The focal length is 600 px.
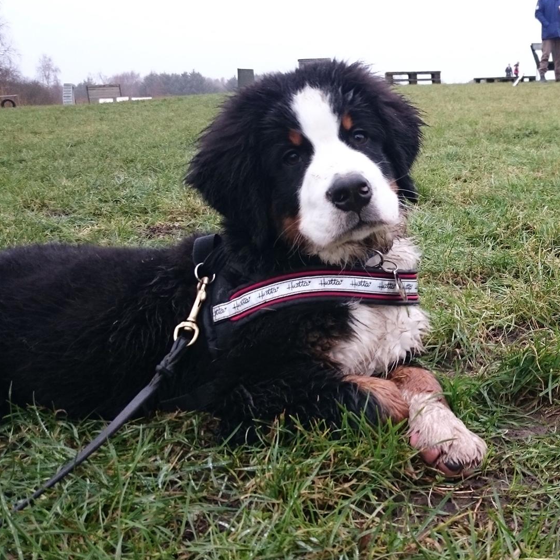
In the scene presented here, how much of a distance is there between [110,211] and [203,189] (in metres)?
3.13

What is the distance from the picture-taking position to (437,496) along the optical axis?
6.10ft

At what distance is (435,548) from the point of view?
63.2 inches

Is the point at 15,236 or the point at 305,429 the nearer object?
the point at 305,429

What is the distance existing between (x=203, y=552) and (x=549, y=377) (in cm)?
145

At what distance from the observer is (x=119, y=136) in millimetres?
11011

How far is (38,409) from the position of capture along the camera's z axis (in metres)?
2.41

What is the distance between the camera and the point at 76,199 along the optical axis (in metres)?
5.77

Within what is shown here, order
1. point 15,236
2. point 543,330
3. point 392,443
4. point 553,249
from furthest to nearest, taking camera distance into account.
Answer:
point 15,236, point 553,249, point 543,330, point 392,443

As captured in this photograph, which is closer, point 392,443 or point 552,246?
point 392,443

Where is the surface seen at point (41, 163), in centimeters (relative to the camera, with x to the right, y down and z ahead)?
(-318, -155, 796)

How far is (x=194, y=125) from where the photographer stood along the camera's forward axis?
41.7ft

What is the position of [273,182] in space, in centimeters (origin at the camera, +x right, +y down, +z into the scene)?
(-3, -39, 241)

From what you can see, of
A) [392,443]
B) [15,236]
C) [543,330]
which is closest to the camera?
[392,443]

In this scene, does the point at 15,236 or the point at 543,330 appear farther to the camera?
the point at 15,236

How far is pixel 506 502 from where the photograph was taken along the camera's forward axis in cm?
180

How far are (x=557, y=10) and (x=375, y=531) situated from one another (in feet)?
77.2

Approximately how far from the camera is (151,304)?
7.98ft

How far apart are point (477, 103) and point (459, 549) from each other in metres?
14.8

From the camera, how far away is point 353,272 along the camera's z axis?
93.3 inches

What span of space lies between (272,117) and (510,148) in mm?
6083

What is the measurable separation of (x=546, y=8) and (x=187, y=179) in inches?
894

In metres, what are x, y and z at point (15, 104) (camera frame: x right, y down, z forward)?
(-13.90, -9.26, 31.41)
